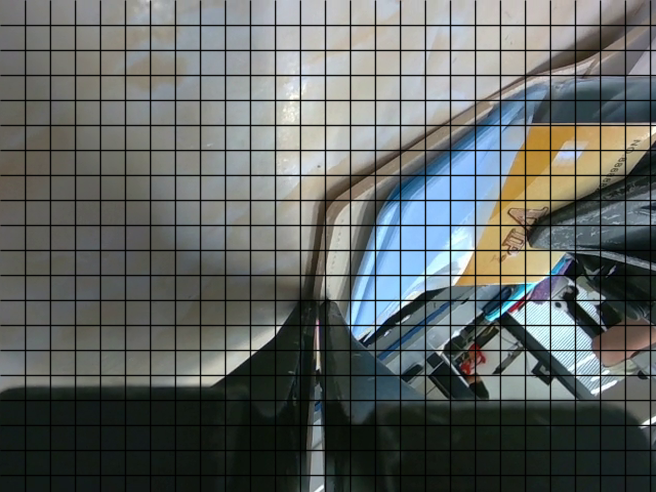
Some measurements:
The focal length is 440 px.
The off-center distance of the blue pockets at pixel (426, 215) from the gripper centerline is 32 mm to the right.
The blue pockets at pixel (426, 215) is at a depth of 125 mm.
